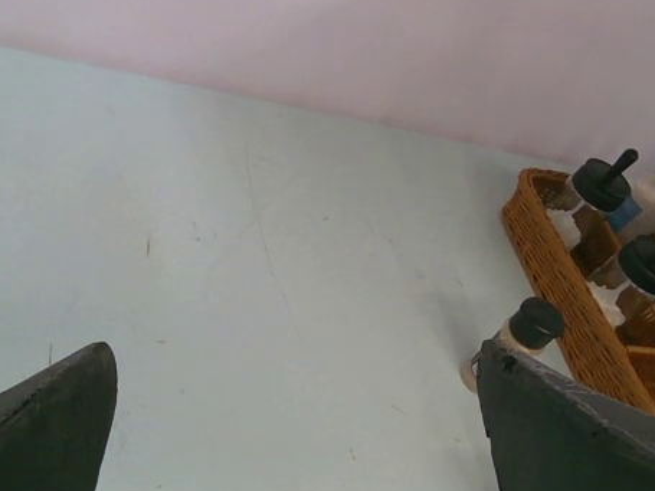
Is it more than 0.42m from the camera to the point at 144,222?
A: No B: Yes
B

How big is the depth gap between the point at 634,401 and the point at 128,372?
A: 0.115m B: 0.073m
A

Of the point at 209,81 and the point at 196,424, is the latter farther from the camera?
A: No B: Yes
A

In three-dimensional space, how far apart are the point at 318,187 and the point at 209,81?
A: 0.104m B: 0.057m C: 0.192m D: 0.031m
C

